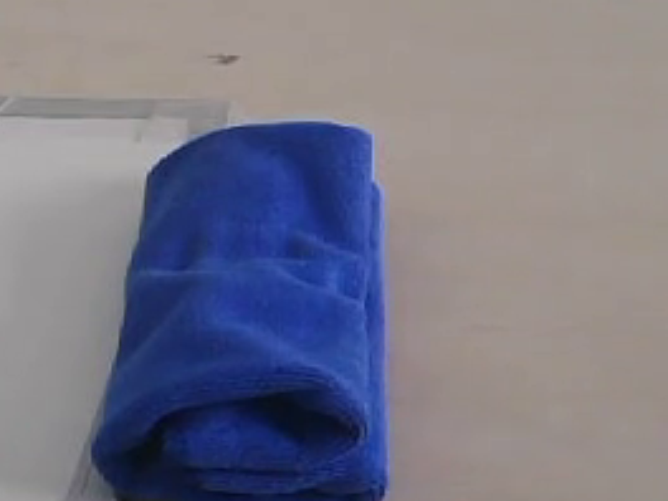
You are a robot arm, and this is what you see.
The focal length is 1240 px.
Which one is farther, camera-wise: point 56,3 or point 51,380? Reply in plain English. -> Point 56,3 is the more distant one.
Need depth of point 426,102 from the camera. Report lengths in inches. Reply in plain English. -> It's 21.4 inches away.
Find the distance between point 56,3 and point 59,370. Report lengths in inches. Reply in plain English. -> Just about 12.0 inches.
